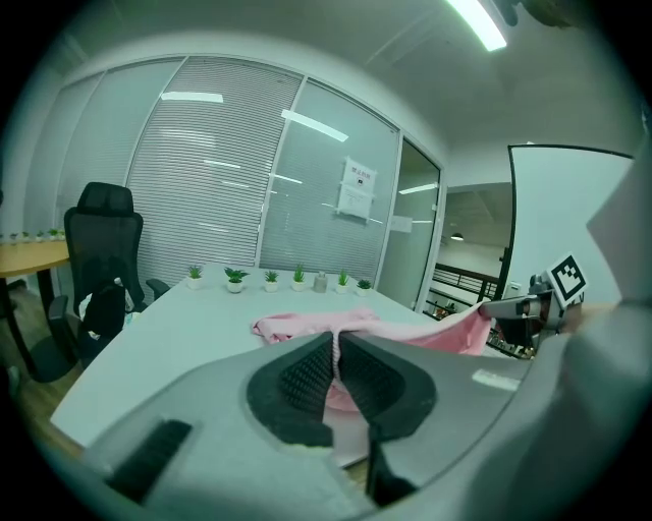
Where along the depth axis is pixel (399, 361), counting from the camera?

6.2 cm

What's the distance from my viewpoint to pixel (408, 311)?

65.7 cm

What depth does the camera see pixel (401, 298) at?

189.9 cm

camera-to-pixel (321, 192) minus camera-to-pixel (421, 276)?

-84.2 cm

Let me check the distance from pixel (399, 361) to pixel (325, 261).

117.7 cm

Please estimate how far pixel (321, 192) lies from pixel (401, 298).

165.2 cm

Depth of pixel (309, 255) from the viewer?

117.0 cm

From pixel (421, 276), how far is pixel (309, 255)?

165.5 cm

